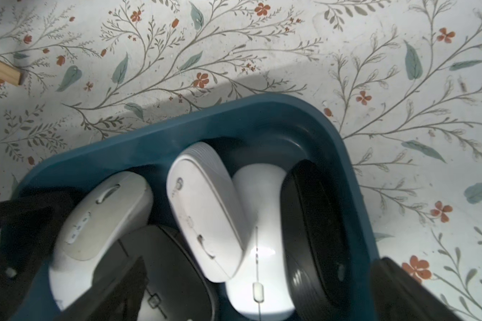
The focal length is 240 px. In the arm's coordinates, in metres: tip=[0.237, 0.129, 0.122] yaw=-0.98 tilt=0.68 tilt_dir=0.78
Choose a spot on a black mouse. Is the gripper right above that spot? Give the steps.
Black mouse: at (178, 313)
Where the gripper would land: (275, 238)
Error right in the picture: about -0.063 m
Error up in the picture: about -0.046 m
Picture right, in the arm's axes = (cos(yaw), sin(yaw)) = (cos(-0.98), sin(-0.98)) = (0.557, -0.830)
Picture up, in the arm's axes = (-sin(yaw), cos(yaw)) = (0.830, 0.557)
Move = error right * picture right + error up * picture up = -0.063 * (0.557, -0.830) + (-0.046) * (0.830, 0.557) = (-0.073, 0.027) m
Goal = tip + move = (0.237, 0.129) + (-0.073, 0.027) = (0.164, 0.156) m
Distance to move = sqrt((-0.073)^2 + 0.027^2) = 0.078 m
Lined up (within 0.02 m)? 0.078 >= 0.02, so no
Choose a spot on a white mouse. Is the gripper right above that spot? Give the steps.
White mouse: at (113, 210)
Where the gripper would land: (275, 238)
Error right in the picture: about -0.121 m
Error up in the picture: about 0.012 m
Picture right, in the arm's axes = (cos(yaw), sin(yaw)) = (cos(-0.98), sin(-0.98)) = (0.557, -0.830)
Picture up, in the arm's axes = (-sin(yaw), cos(yaw)) = (0.830, 0.557)
Move = error right * picture right + error up * picture up = -0.121 * (0.557, -0.830) + 0.012 * (0.830, 0.557) = (-0.057, 0.107) m
Goal = tip + move = (0.237, 0.129) + (-0.057, 0.107) = (0.180, 0.236) m
Distance to move = sqrt((-0.057)^2 + 0.107^2) = 0.121 m
Lined up (within 0.02 m)? 0.121 >= 0.02, so no
